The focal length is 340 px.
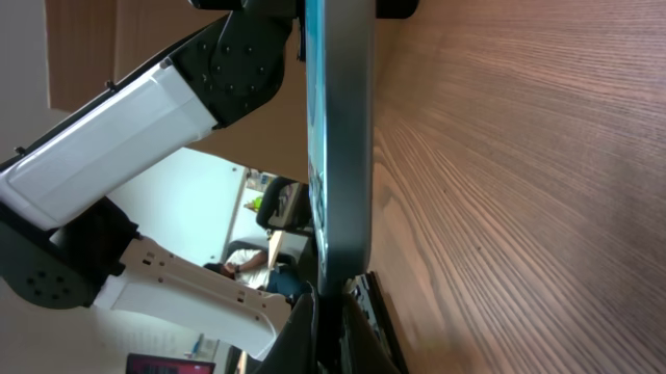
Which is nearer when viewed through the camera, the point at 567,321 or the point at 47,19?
the point at 567,321

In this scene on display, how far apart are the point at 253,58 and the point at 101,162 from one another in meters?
0.139

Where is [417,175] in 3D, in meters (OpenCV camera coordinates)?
(0.131, -0.016, 0.503)

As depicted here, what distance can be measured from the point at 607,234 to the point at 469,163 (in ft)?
0.570

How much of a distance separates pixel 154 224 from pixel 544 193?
2445mm

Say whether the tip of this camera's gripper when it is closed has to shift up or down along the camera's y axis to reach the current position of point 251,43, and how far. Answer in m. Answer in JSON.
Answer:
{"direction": "up", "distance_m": 0.123}

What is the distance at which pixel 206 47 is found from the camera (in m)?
0.209

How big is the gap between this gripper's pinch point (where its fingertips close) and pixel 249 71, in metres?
0.170

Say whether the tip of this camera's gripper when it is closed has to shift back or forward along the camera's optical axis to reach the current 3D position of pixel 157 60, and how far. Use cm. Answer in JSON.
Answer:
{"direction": "forward", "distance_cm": 14.3}

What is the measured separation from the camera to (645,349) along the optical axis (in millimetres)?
199

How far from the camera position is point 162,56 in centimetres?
24.2

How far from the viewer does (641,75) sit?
239mm

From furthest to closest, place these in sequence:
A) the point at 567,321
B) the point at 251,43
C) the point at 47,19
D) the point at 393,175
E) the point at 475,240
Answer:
the point at 47,19
the point at 393,175
the point at 475,240
the point at 567,321
the point at 251,43

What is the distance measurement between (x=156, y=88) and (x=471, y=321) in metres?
0.341

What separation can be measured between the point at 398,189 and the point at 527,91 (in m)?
0.251

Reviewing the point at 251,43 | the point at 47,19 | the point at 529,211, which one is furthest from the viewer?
the point at 47,19

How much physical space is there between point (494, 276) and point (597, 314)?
0.311 feet

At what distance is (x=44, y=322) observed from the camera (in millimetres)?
2404

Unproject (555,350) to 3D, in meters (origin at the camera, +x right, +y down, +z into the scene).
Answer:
(0.167, 0.122, 0.247)

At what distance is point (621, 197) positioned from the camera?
0.755 ft

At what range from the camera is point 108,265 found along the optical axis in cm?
30.2

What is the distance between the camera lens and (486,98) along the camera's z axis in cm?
39.4

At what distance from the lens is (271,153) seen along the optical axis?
82.9 centimetres

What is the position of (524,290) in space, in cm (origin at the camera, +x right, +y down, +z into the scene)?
(16.5, 8.8, 28.3)

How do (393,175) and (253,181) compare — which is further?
(253,181)

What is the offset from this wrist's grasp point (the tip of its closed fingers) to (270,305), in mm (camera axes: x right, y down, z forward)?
(-69, 105, 297)
